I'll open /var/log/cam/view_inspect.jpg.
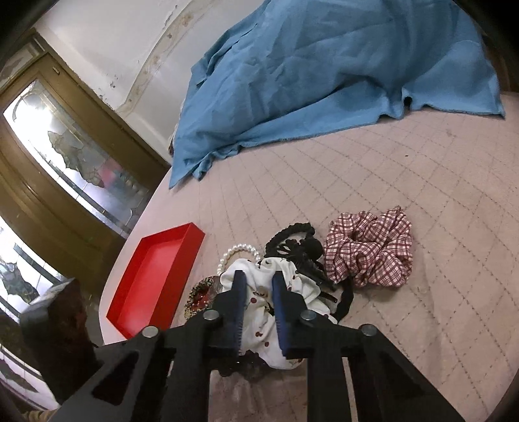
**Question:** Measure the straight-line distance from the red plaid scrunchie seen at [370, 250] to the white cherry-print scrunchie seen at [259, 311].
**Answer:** ~9.3 cm

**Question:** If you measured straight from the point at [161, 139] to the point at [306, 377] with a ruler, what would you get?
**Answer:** ~144.1 cm

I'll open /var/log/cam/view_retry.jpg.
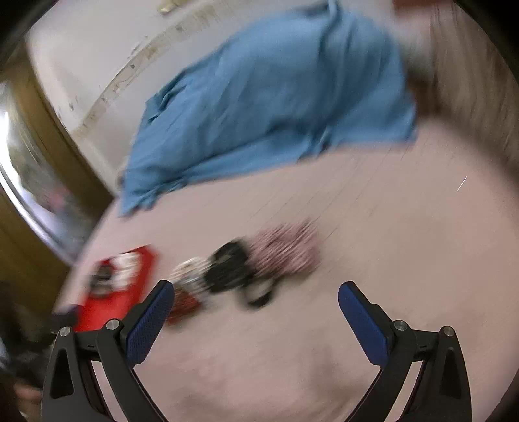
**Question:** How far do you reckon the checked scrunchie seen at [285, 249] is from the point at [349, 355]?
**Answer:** ~14.1 cm

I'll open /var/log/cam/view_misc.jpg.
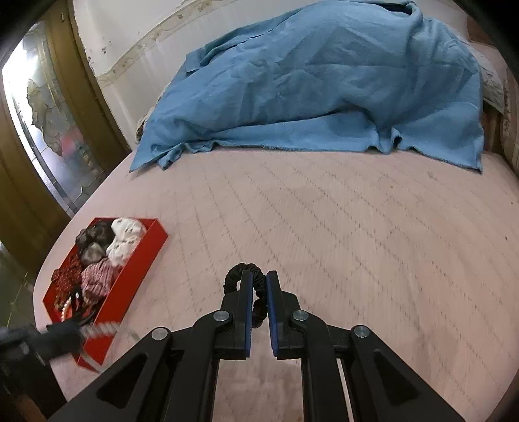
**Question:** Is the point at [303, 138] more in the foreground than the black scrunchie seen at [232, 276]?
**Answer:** no

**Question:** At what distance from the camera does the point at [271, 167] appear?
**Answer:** ~33.7 cm

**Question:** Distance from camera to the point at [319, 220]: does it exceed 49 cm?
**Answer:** no

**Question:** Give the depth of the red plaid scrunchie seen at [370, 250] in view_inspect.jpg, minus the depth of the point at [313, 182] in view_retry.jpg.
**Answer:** -20.9 cm

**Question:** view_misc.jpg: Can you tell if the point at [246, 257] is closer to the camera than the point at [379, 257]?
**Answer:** no

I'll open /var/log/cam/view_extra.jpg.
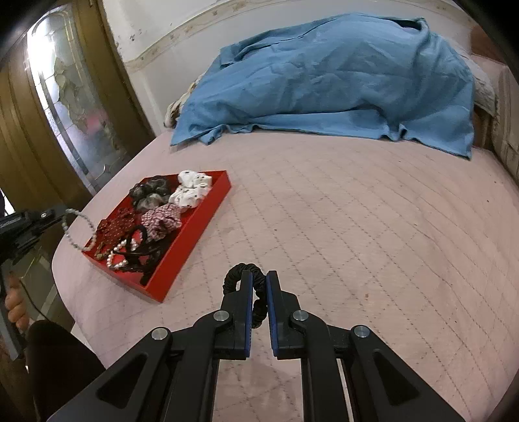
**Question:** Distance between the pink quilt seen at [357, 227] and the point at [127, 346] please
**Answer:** ~33.3 cm

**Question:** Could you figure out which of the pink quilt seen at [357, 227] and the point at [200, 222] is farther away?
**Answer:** the point at [200, 222]

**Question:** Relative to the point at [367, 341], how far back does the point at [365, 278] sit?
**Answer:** ~12.3 cm

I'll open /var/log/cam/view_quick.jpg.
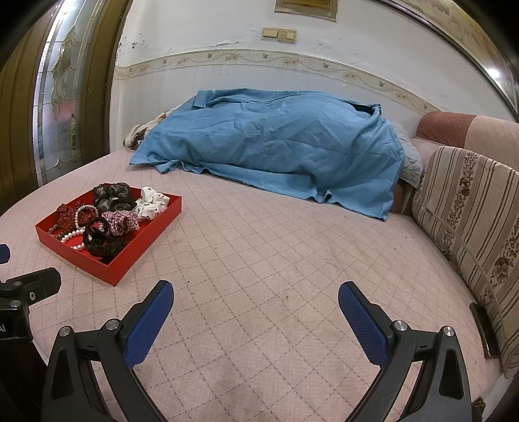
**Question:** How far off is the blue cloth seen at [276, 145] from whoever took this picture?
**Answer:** ~59.9 cm

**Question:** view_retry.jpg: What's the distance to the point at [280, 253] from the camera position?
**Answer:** ~23.2 cm

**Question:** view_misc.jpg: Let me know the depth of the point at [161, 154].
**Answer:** ~49.6 cm

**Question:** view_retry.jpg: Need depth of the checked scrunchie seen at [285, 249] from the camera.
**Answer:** ~23.4 cm

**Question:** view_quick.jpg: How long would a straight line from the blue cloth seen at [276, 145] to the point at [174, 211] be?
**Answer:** ~38.8 cm

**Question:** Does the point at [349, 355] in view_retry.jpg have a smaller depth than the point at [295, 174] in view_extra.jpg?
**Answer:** yes

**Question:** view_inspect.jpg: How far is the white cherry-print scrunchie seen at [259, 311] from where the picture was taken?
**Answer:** ~11.3 cm

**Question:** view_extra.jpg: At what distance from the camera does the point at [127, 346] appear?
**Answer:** ~17.7 cm

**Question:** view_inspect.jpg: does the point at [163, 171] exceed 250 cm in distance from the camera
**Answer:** no

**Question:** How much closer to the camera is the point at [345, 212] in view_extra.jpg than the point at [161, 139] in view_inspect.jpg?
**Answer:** 92.1 cm

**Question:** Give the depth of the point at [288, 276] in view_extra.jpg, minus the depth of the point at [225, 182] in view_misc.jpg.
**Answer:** -12.9 cm

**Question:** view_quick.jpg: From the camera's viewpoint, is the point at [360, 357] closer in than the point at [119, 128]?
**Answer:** yes

